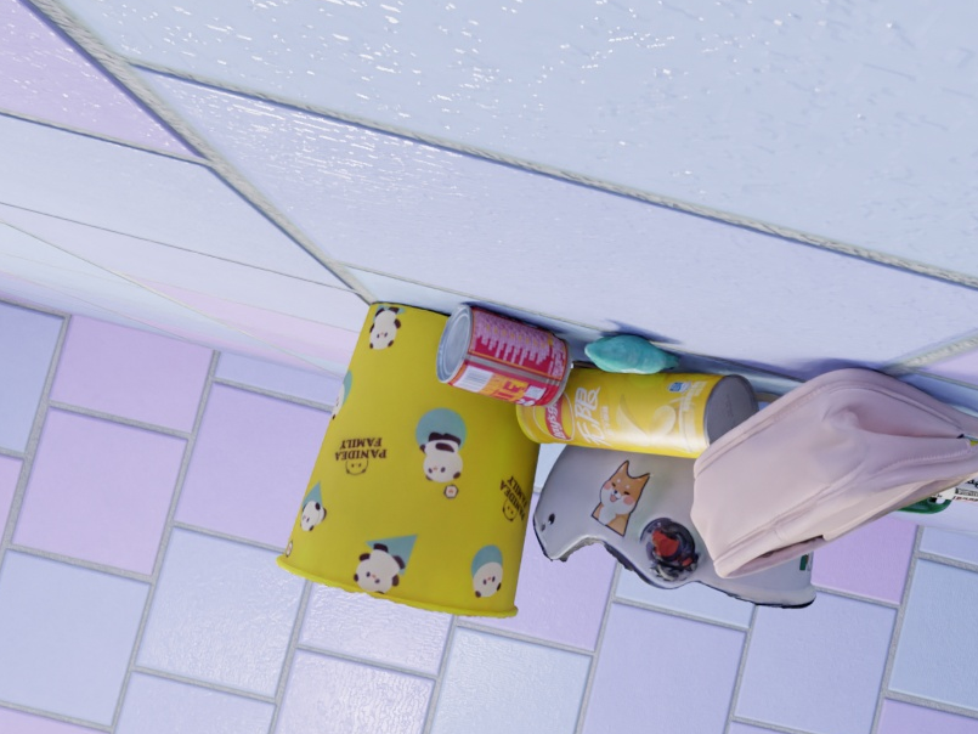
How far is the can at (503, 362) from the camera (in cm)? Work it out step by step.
Edges: (440, 338), (566, 380)
Real size across the line of sight ≈ 10.8 cm
Apparent size = √((566 - 440)² + (380 - 338)²) = 133 px
Focal length ≈ 1110 px
Distance = focal length × real size / apparent size = 1110 × 10.8 / 133 = 90.1 cm
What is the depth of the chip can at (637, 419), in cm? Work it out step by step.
Edges: (516, 405), (744, 420)
Real size across the line of sight ≈ 19.0 cm
Apparent size = √((744 - 516)² + (420 - 405)²) = 228 px
Distance = focal length × real size / apparent size = 1110 × 19.0 / 228 = 92.5 cm
